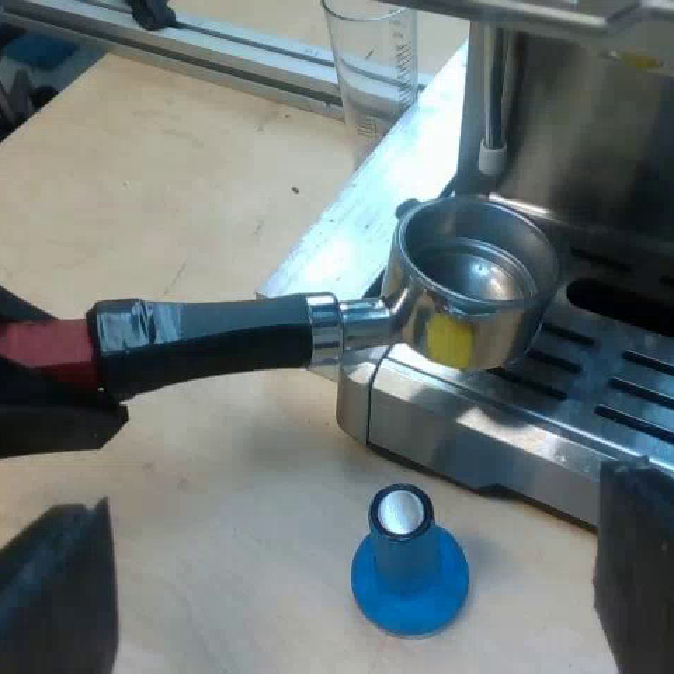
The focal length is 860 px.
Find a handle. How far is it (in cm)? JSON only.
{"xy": [209, 337], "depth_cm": 28.1}
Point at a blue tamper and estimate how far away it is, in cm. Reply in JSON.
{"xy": [409, 562], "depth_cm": 33.0}
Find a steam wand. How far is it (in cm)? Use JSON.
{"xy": [490, 98], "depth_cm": 38.2}
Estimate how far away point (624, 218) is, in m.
0.400
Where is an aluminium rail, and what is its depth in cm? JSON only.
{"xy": [209, 56], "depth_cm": 60.7}
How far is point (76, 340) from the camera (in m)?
0.277
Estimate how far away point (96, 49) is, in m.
0.675
